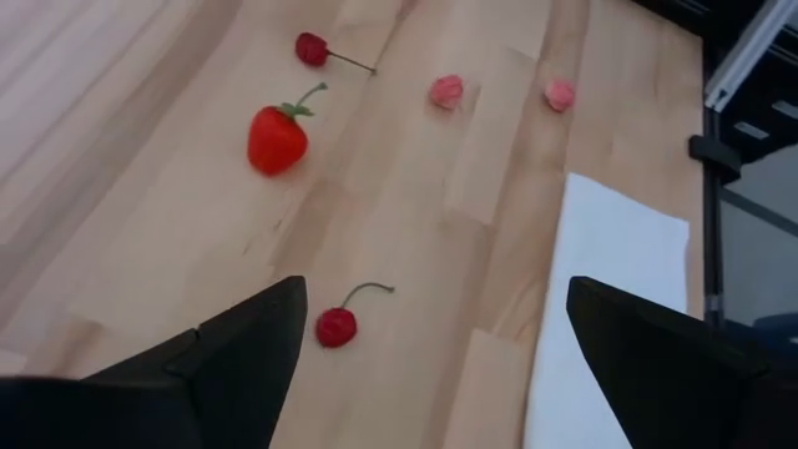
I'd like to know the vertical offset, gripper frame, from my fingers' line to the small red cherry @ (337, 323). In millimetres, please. Down by 83 mm
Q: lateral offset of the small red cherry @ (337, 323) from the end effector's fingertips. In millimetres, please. Left by 50 mm
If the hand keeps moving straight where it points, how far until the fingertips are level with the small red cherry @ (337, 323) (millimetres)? 114 mm
